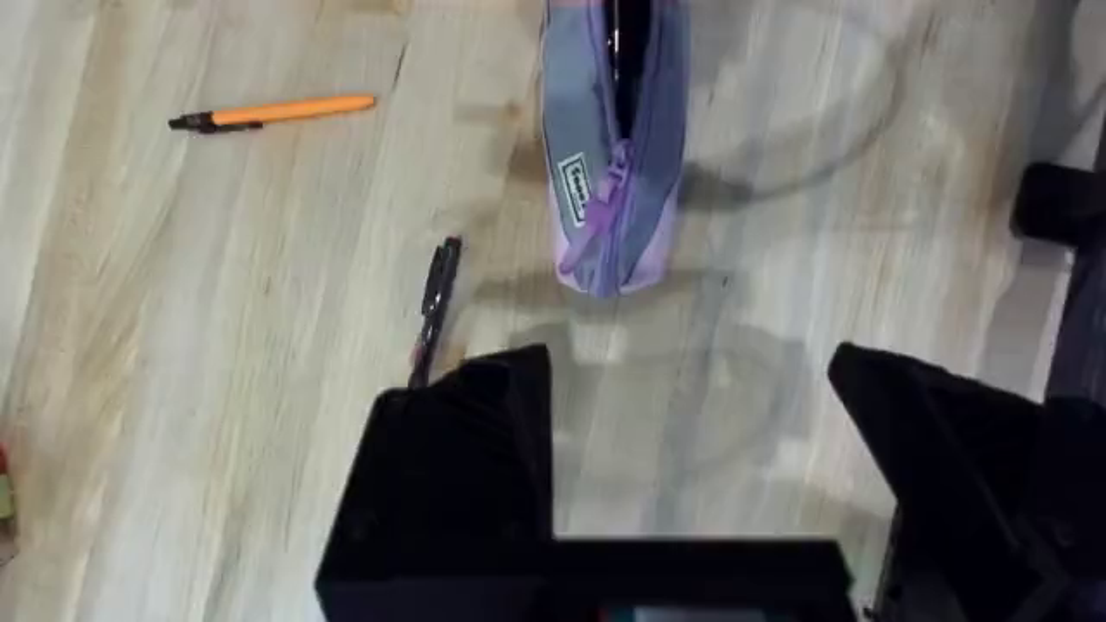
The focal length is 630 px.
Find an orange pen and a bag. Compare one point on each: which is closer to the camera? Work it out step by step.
Orange pen: at (235, 120), depth ≈ 43.2 cm
Bag: at (612, 106), depth ≈ 32.0 cm
Compare the depths: 32.0 < 43.2
Closer to the camera: bag
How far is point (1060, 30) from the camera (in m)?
0.39
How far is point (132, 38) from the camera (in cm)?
44.9
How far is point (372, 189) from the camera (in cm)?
42.9
